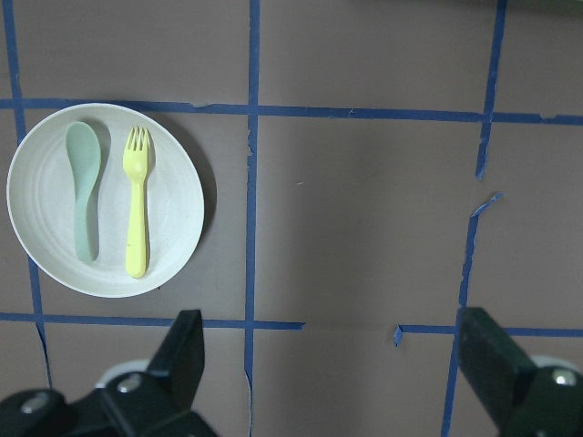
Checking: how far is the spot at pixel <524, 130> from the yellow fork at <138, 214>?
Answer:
Just about 40.6 centimetres.
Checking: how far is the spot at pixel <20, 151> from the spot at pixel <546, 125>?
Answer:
Just about 52.7 centimetres.
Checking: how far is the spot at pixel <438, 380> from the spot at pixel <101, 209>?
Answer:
Just about 42.8 centimetres.
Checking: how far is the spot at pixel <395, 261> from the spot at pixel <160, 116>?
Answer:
Just about 29.1 centimetres.
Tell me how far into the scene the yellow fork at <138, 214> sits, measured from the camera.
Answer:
44.0 centimetres, roughly.
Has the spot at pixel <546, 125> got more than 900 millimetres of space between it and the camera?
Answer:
no
